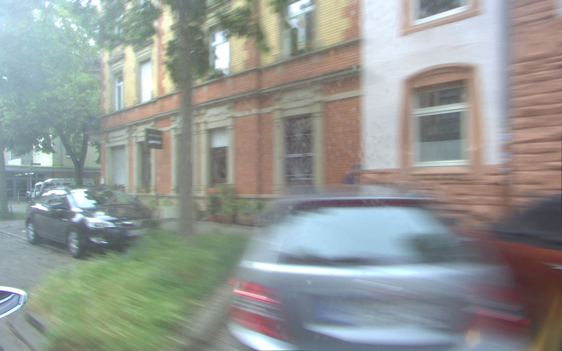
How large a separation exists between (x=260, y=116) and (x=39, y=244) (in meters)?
7.02

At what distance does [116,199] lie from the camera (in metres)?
8.21

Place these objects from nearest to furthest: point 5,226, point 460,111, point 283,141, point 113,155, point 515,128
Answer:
point 515,128 < point 460,111 < point 283,141 < point 5,226 < point 113,155

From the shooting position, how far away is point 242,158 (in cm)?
1000

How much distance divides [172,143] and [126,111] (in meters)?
4.59

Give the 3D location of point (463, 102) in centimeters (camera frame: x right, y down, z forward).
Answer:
(440, -182, 693)

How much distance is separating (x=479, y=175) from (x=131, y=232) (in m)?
7.61

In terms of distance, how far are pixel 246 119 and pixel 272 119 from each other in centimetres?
105

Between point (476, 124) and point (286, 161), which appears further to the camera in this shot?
point (286, 161)

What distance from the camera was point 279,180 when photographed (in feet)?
30.2

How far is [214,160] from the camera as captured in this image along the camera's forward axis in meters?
11.3

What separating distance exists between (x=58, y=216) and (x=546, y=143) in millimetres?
10187

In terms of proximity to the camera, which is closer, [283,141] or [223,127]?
[283,141]

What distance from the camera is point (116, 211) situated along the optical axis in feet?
20.9

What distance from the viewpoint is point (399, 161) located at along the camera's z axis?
284 inches

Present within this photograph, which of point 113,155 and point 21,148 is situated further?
point 21,148

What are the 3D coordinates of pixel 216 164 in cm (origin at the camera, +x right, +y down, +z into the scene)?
(-260, -63, 1149)

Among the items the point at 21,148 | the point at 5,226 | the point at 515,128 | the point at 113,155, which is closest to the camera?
the point at 515,128

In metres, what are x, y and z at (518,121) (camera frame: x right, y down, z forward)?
(4.73, -1.14, 5.74)

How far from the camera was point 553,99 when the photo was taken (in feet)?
17.9

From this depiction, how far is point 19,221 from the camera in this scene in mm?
11861

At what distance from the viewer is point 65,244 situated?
728cm

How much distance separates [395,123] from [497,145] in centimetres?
217
